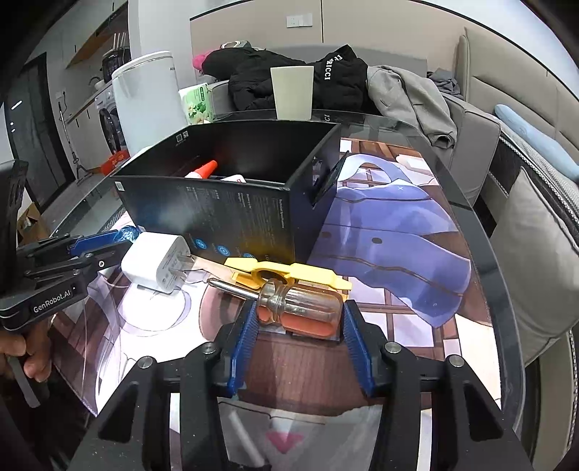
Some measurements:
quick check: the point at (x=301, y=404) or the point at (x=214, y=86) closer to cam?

point at (x=301, y=404)

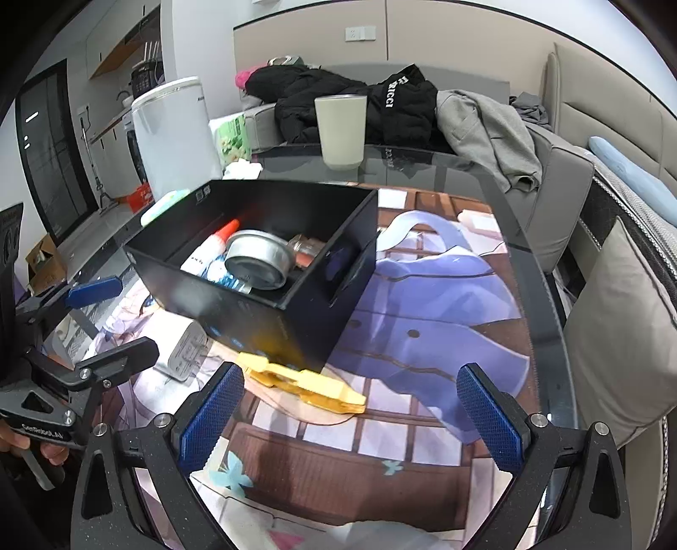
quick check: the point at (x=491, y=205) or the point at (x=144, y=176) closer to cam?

point at (x=491, y=205)

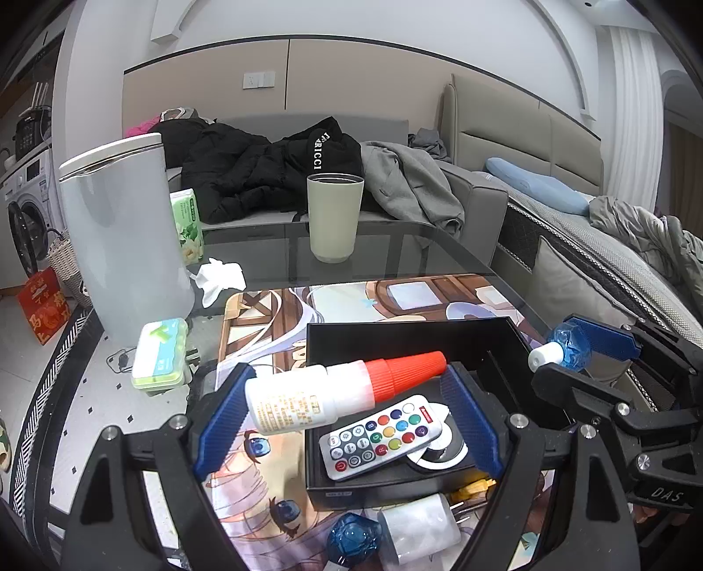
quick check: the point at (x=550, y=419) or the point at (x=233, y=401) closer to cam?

point at (x=233, y=401)

